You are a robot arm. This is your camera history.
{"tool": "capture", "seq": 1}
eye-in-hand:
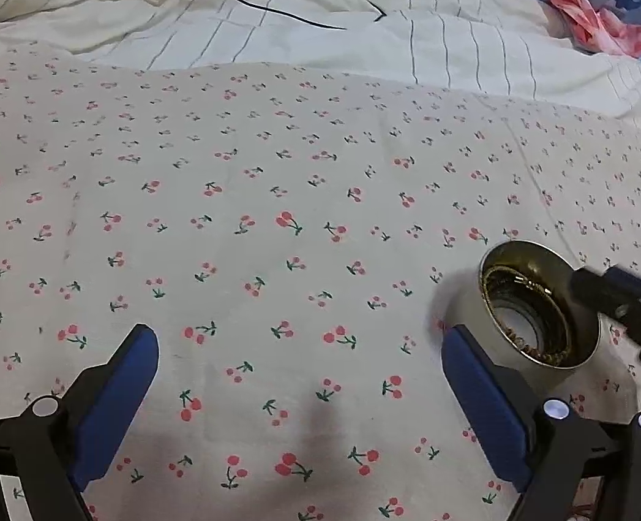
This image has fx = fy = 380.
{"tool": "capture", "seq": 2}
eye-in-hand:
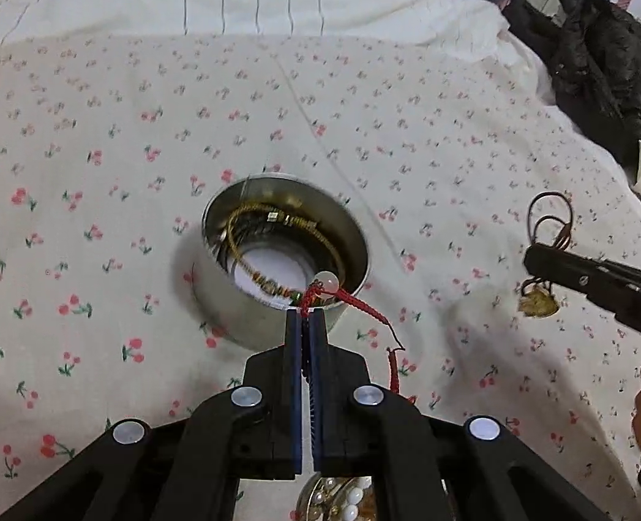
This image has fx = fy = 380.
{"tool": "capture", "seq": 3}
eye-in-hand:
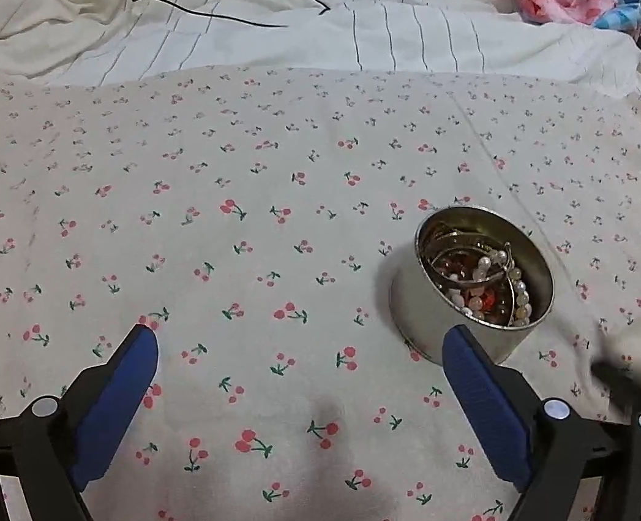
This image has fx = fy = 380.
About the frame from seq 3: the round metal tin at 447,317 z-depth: 18.8 centimetres
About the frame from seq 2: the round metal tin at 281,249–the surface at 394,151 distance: 17.7 centimetres
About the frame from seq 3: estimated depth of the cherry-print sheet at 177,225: 23.8 centimetres
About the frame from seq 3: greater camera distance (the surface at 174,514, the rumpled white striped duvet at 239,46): The rumpled white striped duvet at 239,46
